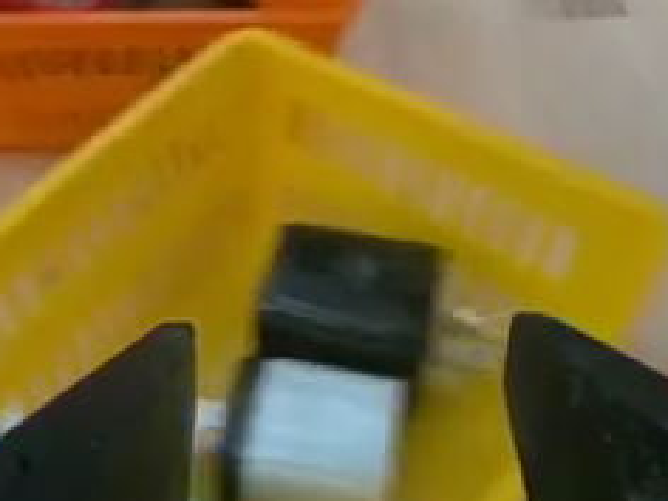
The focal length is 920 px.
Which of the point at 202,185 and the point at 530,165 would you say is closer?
the point at 530,165

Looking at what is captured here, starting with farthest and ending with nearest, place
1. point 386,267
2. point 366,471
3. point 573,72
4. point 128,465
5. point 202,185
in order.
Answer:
1. point 573,72
2. point 202,185
3. point 386,267
4. point 366,471
5. point 128,465

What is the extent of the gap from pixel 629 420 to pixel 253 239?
17.6cm

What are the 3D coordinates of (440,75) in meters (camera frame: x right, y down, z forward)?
(0.035, -0.058, 0.303)

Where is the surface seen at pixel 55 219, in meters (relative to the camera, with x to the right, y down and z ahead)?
(-0.060, -0.007, 0.194)

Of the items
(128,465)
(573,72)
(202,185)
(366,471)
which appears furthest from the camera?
(573,72)

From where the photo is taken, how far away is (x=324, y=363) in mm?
196

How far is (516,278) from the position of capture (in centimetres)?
21.3

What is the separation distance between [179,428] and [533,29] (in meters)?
0.261

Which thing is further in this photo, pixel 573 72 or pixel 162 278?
pixel 573 72

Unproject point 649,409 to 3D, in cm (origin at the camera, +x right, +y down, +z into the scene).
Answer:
(2.7, 1.4, 8.2)

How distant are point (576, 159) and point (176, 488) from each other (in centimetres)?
21.1

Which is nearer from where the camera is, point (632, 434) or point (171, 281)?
point (632, 434)

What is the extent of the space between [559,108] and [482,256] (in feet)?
0.319

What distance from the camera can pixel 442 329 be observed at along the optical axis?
21.3cm

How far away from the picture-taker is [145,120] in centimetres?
20.5

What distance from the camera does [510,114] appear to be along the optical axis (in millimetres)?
291

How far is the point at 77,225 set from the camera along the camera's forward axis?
0.201 metres

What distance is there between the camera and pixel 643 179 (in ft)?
0.892

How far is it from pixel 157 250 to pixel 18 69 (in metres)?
0.067

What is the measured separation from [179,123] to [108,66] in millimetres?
42

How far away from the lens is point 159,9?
0.910 feet

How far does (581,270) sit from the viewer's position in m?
0.199
